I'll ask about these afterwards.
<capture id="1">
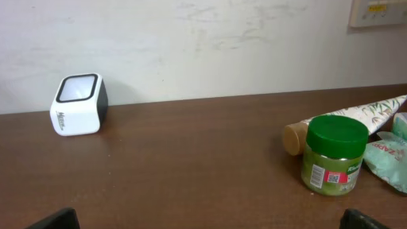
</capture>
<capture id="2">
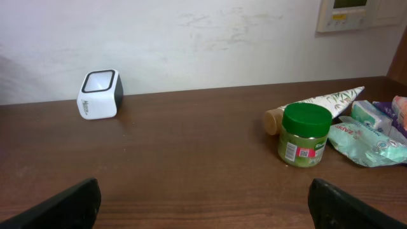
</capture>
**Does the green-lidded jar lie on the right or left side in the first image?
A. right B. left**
A. right

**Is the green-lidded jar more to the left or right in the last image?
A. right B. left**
A. right

